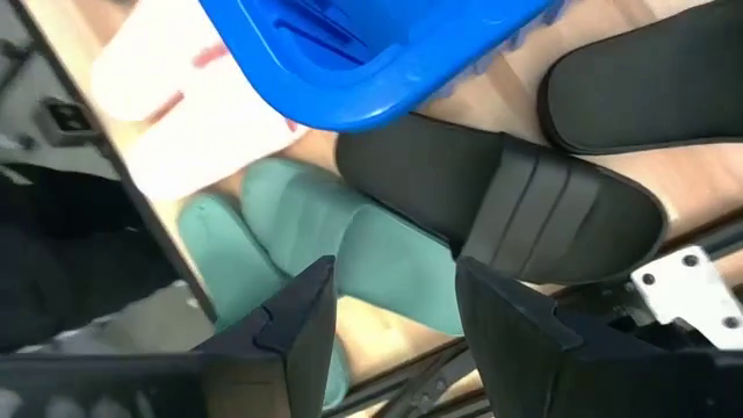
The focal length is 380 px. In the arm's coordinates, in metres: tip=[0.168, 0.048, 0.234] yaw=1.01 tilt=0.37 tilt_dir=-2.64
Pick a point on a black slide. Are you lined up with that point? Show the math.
Black slide: pixel (499, 197)
Where the gripper would land: (467, 181)
Gap right in the image ≈ 0.027 m
Gap up in the image ≈ -0.005 m
Image right, in the arm's axes = (cos(yaw), sin(yaw)) = (cos(1.01), sin(1.01)) = (0.532, 0.847)
Image up, in the arm's axes = (-sin(yaw), cos(yaw)) = (-0.847, 0.532)
Move = gap right * image right + gap up * image up = 0.027 * (0.532, 0.847) + (-0.005) * (-0.847, 0.532) = (0.019, 0.020) m
Goal = tip + move = (0.168, 0.048) + (0.019, 0.020) = (0.187, 0.068) m
Length of the move = sqrt(0.019^2 + 0.020^2) = 0.028 m
Lined up (within 0.02 m)? 0.028 >= 0.02, so no
